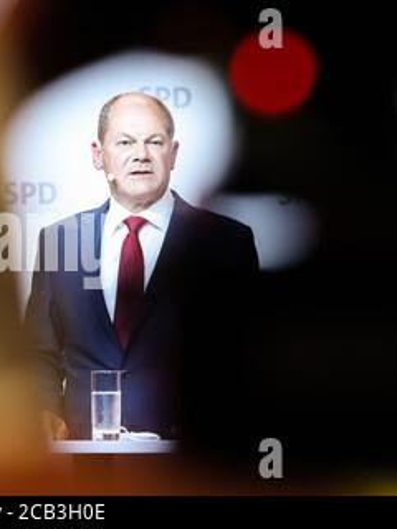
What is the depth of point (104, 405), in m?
6.520
